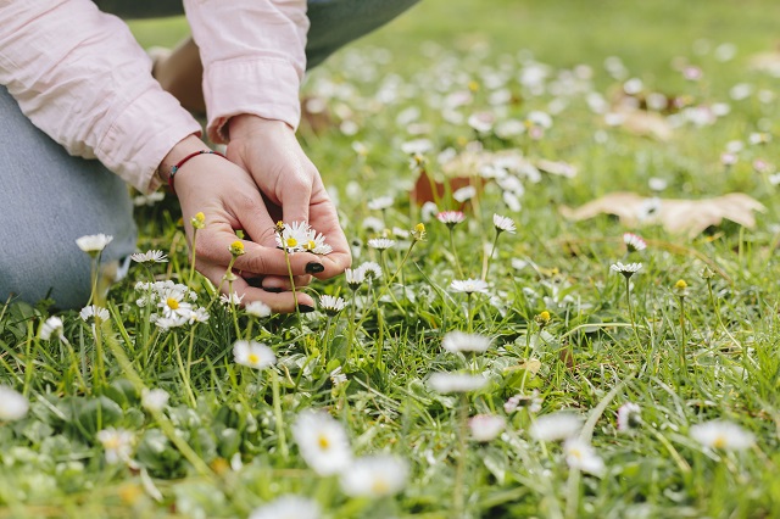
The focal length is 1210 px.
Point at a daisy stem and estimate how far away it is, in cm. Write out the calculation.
Position in the image: (461, 458)
Edge pixels: (457, 517), (463, 392)
Size in the image = sqrt((463 - 457)^2 + (517 - 392)^2) = 125 px
Actual size: about 5.2 cm
Depth = focal length * actual size / size in the image = 1210 * 5.2 / 125 = 50.3 cm
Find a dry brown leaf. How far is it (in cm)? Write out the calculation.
Position in the image: (672, 212)
Edge pixels: (560, 210), (764, 210)
Size in the image = 764 - 560 = 204 px
Actual size: about 14.3 cm
Depth = focal length * actual size / size in the image = 1210 * 14.3 / 204 = 84.8 cm
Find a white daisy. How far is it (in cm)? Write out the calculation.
Position in the image: (374, 476)
Edge pixels: (340, 481), (408, 470)
Size in the image = sqrt((408 - 340)^2 + (481 - 470)^2) = 69 px
Actual size: about 2.7 cm
Depth = focal length * actual size / size in the image = 1210 * 2.7 / 69 = 47.3 cm
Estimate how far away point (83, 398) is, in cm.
56.6
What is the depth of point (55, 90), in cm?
67.6
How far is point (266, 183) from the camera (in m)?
0.66
